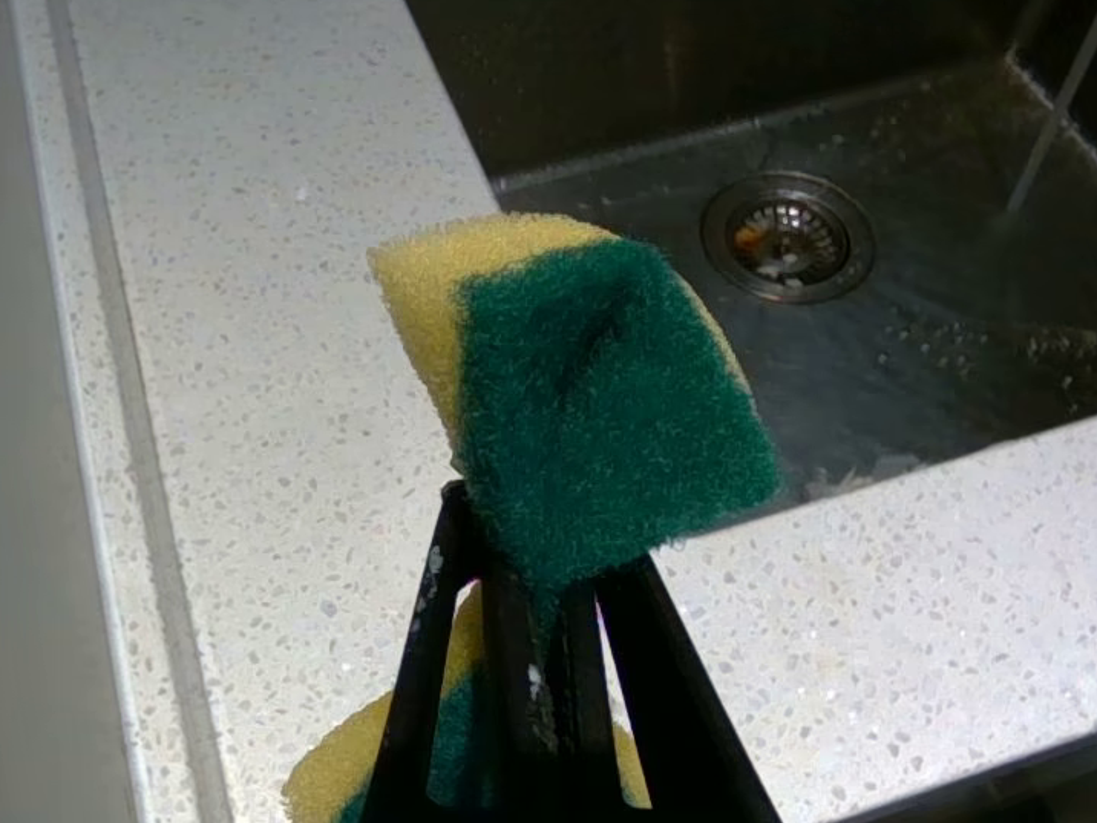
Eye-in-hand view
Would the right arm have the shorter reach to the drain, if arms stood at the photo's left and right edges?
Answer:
yes
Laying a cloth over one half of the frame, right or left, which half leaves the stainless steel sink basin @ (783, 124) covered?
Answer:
right
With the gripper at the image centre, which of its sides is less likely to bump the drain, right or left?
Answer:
left
